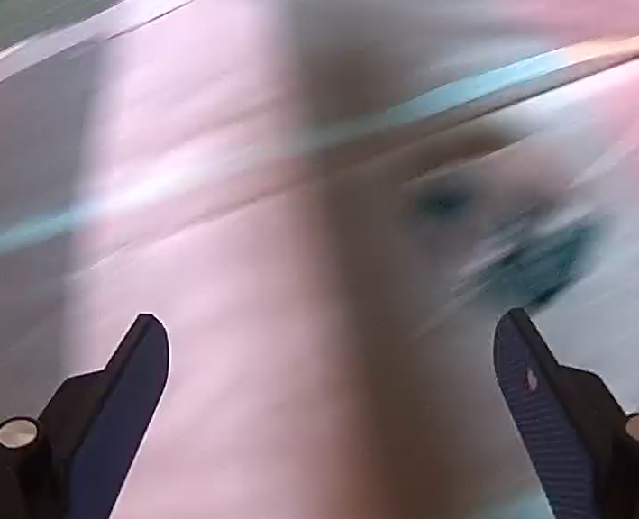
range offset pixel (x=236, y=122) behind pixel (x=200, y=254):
40 millimeters
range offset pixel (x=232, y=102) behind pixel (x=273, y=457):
110 millimeters
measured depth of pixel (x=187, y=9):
393 millimeters
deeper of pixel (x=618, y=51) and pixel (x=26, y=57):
pixel (x=26, y=57)
